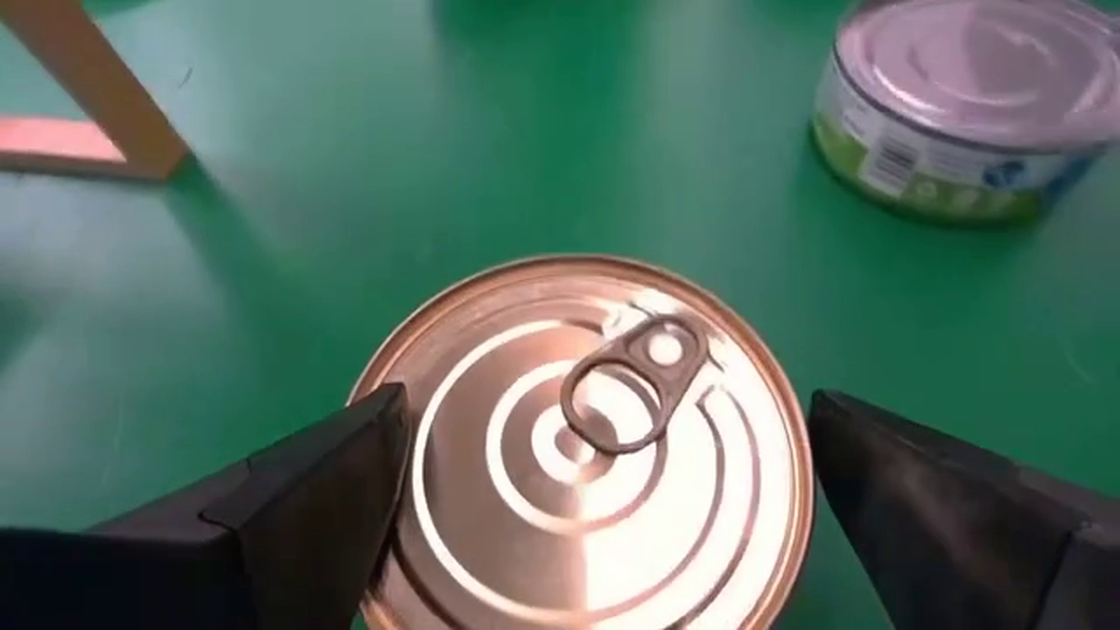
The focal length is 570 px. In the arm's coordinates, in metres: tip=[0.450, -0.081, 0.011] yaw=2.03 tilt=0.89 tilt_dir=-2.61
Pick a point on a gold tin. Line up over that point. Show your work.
Gold tin: at (587, 440)
Where the gripper would land: (616, 419)
Offset right in the picture ≈ -0.005 m
Offset up in the picture ≈ -0.008 m
Picture right, in the arm's axes = (cos(yaw), sin(yaw)) = (cos(2.03), sin(2.03)) = (-0.443, 0.896)
Picture up, in the arm's axes = (-sin(yaw), cos(yaw)) = (-0.896, -0.443)
Move = offset right · picture right + offset up · picture up = -0.005 · (-0.443, 0.896) + (-0.008) · (-0.896, -0.443) = (0.009, -0.001) m
Target = tip + move = (0.450, -0.081) + (0.009, -0.001) = (0.459, -0.082) m
Distance to move = √(0.009² + (-0.001)²) = 0.009 m
Already lined up (within 0.02 m)? 0.009 < 0.02, so yes
